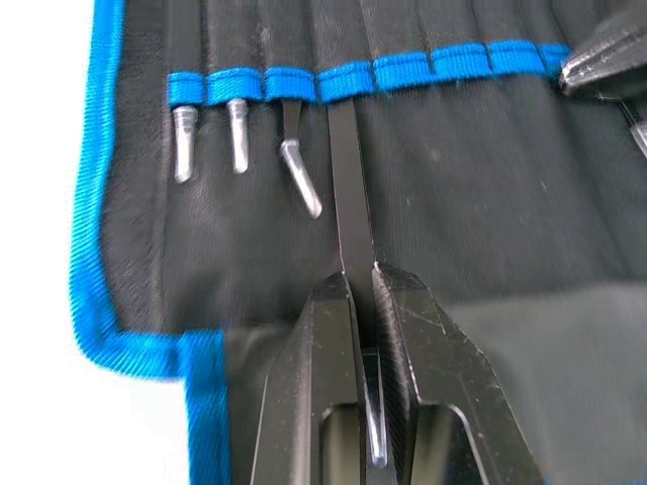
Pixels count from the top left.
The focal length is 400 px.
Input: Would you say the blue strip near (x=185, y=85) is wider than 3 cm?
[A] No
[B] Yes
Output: [A] No
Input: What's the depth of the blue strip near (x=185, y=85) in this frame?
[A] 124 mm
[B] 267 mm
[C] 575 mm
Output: [A] 124 mm
